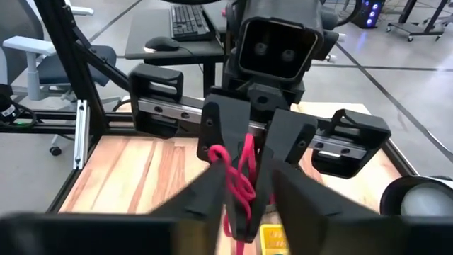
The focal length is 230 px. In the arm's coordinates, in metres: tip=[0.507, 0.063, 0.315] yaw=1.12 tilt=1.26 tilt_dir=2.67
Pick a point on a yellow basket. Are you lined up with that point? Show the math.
Yellow basket: pixel (274, 244)
Spot straight below the gripper: (246, 186)
Offset right in the picture ≈ 0.080 m
Offset up in the picture ≈ 0.103 m (measured in the arm's xy plane; from this camera angle, the point appears below the landing spot)
Picture right, in the arm's axes = (cos(yaw), sin(yaw)) = (cos(1.12), sin(1.12)) = (0.436, 0.900)
Picture up, in the arm's axes = (-sin(yaw), cos(yaw)) = (-0.900, 0.436)
Move = offset right × picture right + offset up × picture up = 0.080 × (0.436, 0.900) + 0.103 × (-0.900, 0.436) = (-0.058, 0.117) m
Target = tip + move = (0.507, 0.063) + (-0.058, 0.117) = (0.449, 0.180) m
Distance to move = √((-0.058)² + 0.117²) = 0.131 m
Lined up (within 0.02 m)? 0.131 ≥ 0.02, so no
